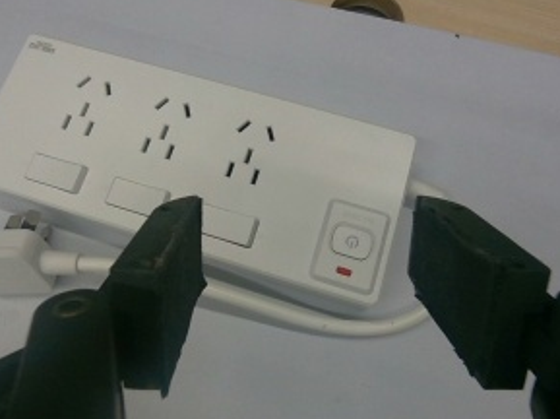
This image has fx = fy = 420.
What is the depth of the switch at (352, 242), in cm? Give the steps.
True size ≈ 1.8 cm
Edge pixels: (331, 236), (371, 248)
Apparent size = √((371 - 331)² + (248 - 236)²) = 42 px
Distance from the camera = focal length × true size / apparent size = 420 × 1.8 / 42 = 18.0 cm
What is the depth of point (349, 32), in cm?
24.5
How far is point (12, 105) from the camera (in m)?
0.215
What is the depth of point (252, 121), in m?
0.208
